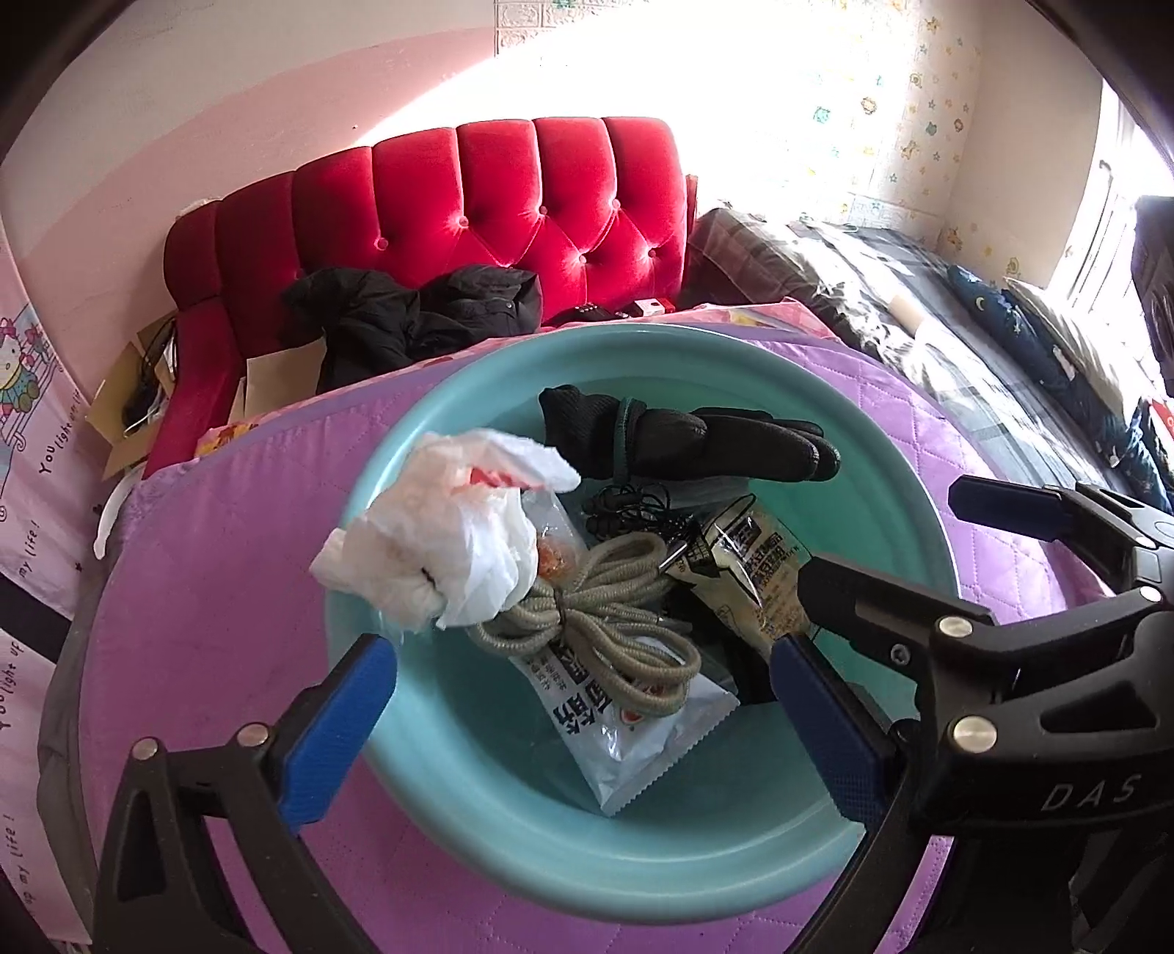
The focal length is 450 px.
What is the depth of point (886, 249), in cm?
112.9
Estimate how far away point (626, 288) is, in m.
1.016
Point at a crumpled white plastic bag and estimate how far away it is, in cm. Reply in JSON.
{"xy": [447, 529], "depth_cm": 12.0}
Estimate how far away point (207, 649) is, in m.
0.206
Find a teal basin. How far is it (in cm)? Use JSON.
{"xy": [587, 344], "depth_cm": 23.2}
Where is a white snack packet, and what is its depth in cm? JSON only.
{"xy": [624, 734], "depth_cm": 16.1}
